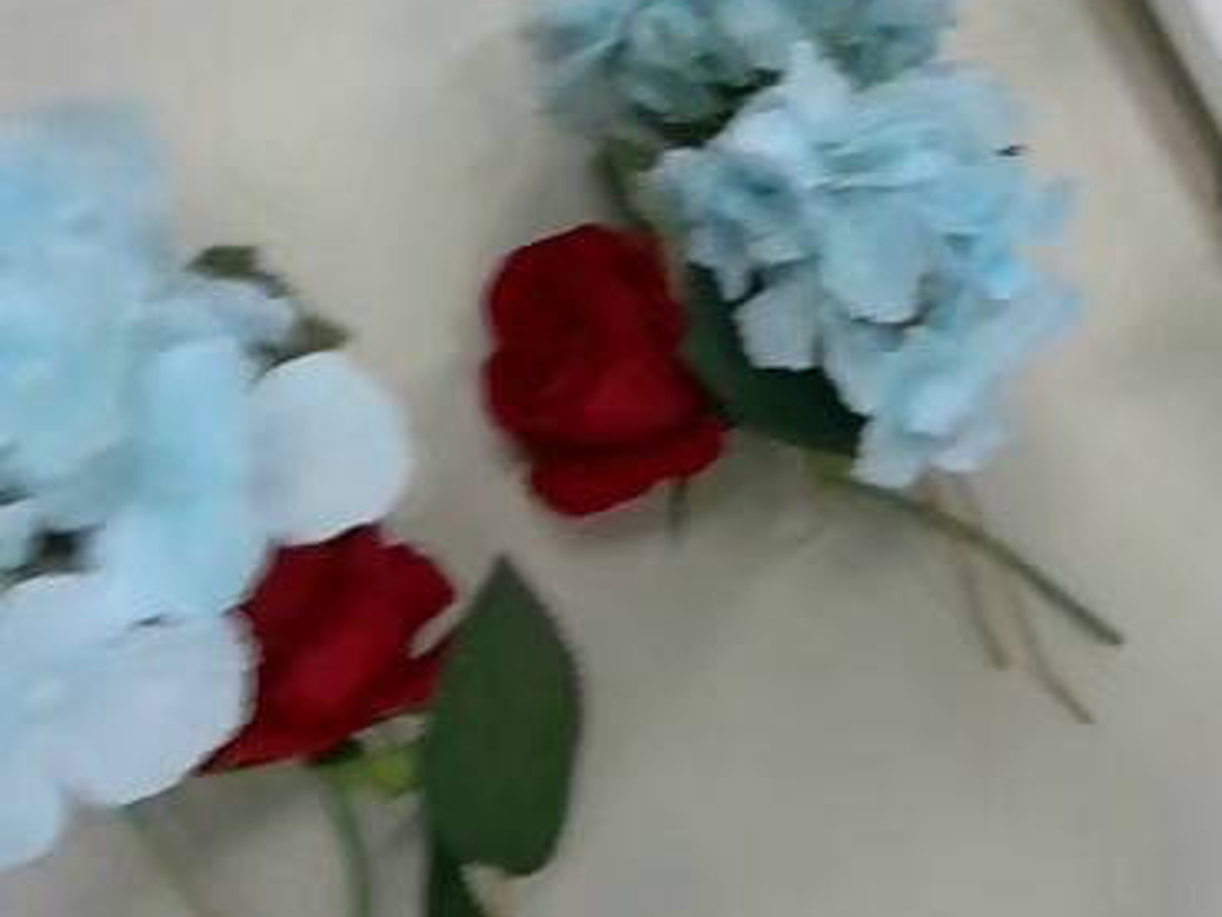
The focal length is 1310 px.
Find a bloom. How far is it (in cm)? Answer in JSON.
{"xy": [589, 363], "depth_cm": 35.7}
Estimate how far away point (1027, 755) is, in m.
0.50
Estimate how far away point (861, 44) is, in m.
0.47
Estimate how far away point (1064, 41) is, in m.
0.64
